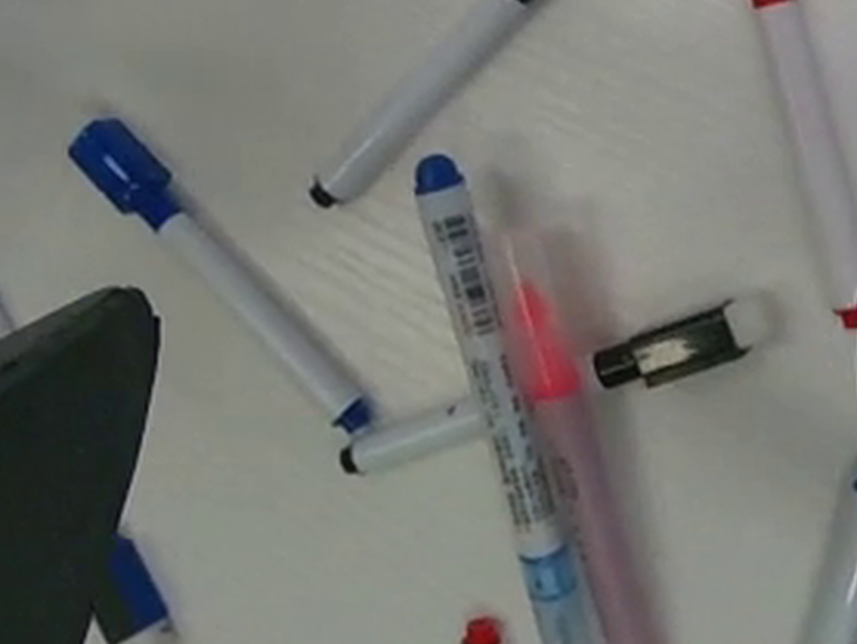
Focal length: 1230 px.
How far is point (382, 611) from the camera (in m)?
0.302
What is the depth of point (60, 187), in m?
0.326
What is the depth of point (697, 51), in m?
0.273
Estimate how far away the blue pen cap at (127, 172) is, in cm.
32.0
